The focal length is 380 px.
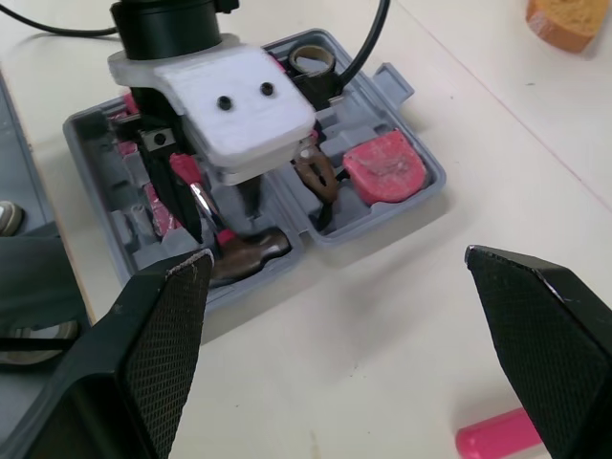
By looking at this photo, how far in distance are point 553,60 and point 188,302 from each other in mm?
445

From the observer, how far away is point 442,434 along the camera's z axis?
234 millimetres

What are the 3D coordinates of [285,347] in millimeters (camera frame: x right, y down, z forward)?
(-14, 79, 250)

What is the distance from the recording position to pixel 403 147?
0.981 ft

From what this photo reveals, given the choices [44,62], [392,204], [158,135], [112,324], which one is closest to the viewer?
[112,324]

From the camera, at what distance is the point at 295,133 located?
0.474 ft

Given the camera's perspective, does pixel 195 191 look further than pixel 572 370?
Yes

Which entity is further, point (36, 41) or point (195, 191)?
point (36, 41)

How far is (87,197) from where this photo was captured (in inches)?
11.37

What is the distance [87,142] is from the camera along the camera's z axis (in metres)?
0.305

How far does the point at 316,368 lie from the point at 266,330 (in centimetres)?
4.2

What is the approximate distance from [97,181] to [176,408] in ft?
0.858

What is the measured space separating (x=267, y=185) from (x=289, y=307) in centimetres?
9.3

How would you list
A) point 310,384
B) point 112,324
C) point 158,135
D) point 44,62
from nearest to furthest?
point 112,324, point 158,135, point 310,384, point 44,62

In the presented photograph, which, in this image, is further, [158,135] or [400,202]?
[400,202]

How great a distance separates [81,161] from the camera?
28.6 centimetres

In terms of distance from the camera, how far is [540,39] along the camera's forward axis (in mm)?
387

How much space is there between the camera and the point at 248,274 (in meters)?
0.256

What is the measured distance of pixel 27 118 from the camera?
319 mm

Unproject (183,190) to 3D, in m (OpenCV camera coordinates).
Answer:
(-0.073, -0.023, 0.220)

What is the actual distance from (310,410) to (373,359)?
0.174ft

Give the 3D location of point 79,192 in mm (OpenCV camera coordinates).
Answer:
(-178, -29, 290)

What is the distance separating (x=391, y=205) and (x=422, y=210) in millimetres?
29
